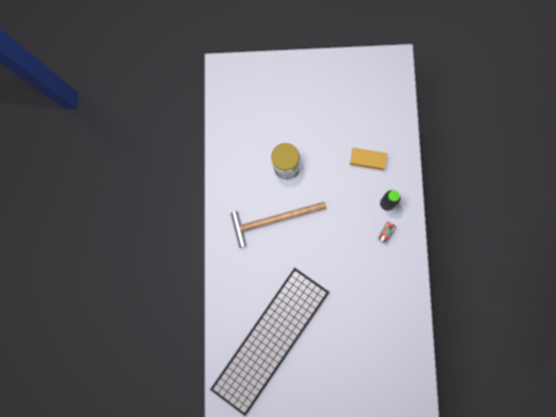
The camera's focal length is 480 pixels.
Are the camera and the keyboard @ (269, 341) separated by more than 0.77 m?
yes
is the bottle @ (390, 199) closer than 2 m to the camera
yes
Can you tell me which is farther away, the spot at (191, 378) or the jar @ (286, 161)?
the spot at (191, 378)
